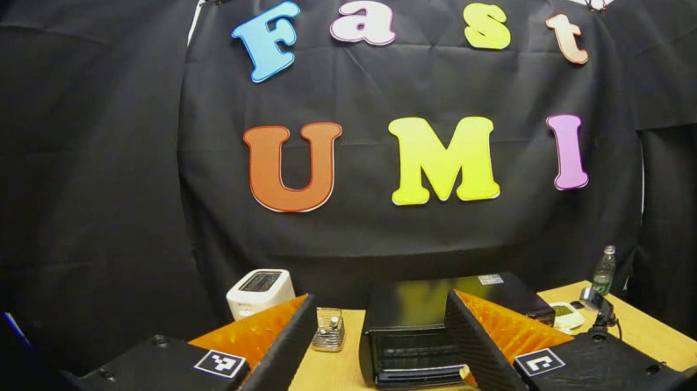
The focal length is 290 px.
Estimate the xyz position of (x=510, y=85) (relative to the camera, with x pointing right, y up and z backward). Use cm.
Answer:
(50.3, 39.2, -70.9)

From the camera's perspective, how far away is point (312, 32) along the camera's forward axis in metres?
0.76

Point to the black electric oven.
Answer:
(406, 346)

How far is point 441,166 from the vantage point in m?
0.73

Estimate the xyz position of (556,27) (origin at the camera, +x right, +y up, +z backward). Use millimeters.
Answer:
(776, 730, -658)

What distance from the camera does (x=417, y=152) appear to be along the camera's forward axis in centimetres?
74.1

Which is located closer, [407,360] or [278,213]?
[407,360]

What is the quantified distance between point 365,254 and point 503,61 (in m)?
0.81

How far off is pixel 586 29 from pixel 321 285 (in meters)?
1.46

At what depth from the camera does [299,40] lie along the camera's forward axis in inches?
30.07

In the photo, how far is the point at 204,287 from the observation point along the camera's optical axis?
2.599 feet

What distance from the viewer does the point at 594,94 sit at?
0.64m

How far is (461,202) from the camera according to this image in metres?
0.73

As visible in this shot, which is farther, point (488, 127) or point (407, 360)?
point (488, 127)

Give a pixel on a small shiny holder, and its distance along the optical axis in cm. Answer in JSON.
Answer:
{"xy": [327, 331], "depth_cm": 52.9}

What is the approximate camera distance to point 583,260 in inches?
27.61

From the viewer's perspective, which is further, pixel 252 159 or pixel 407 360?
pixel 252 159

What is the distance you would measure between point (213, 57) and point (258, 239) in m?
0.69

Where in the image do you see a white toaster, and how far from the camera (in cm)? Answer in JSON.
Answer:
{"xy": [258, 289], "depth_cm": 55.3}

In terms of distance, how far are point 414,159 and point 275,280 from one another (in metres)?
0.51
